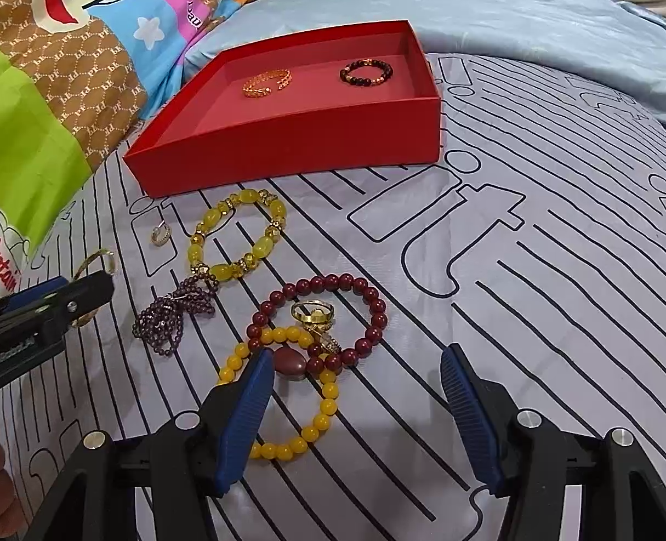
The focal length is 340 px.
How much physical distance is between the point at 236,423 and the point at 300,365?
0.213ft

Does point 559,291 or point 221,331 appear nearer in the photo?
point 559,291

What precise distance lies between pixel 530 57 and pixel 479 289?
13.45 inches

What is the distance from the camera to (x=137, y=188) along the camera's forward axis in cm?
28.2

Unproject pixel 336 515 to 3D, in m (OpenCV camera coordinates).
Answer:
(-0.001, 0.100, 0.113)

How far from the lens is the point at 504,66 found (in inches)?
11.83

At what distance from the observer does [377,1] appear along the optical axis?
1.471 feet

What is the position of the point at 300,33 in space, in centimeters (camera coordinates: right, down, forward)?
(-4.4, -28.6, 33.7)

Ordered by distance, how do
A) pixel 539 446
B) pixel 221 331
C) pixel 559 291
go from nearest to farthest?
pixel 539 446 → pixel 559 291 → pixel 221 331

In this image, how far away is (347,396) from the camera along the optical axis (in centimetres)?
14.3

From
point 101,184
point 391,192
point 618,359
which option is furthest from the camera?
point 101,184

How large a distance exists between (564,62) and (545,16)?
19.1 cm

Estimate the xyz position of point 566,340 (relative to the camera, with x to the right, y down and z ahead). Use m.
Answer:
(0.110, 0.034, 0.131)

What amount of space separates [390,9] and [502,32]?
0.618ft

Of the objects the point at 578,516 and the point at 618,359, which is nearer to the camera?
the point at 578,516

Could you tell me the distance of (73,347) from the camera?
190mm

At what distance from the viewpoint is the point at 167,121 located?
10.83 inches

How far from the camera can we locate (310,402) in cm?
14.5

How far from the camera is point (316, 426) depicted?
134 millimetres

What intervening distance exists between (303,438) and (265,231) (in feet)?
0.405

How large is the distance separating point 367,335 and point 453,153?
148mm

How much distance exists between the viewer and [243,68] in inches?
14.77

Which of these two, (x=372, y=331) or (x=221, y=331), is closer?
(x=372, y=331)
